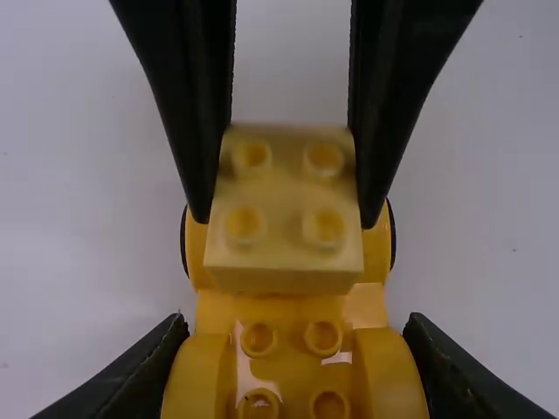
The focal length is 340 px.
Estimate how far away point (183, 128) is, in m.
0.06
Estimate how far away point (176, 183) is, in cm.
13.2
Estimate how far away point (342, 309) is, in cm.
9.1
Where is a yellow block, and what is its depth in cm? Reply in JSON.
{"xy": [284, 229], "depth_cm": 7.4}
